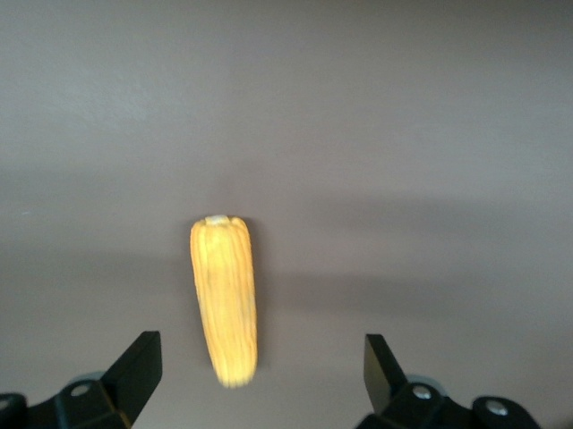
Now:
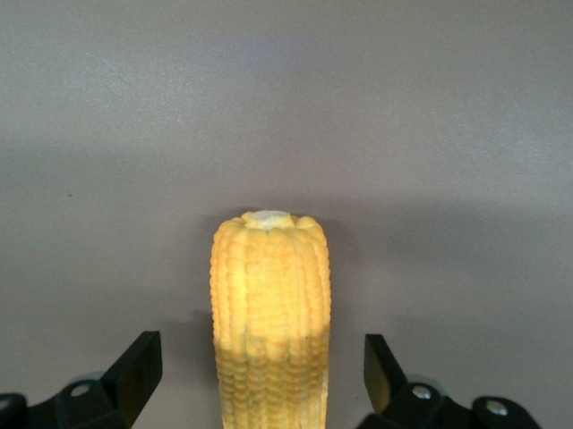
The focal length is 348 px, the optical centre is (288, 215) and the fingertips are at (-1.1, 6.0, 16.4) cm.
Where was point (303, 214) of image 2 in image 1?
[234, 215]
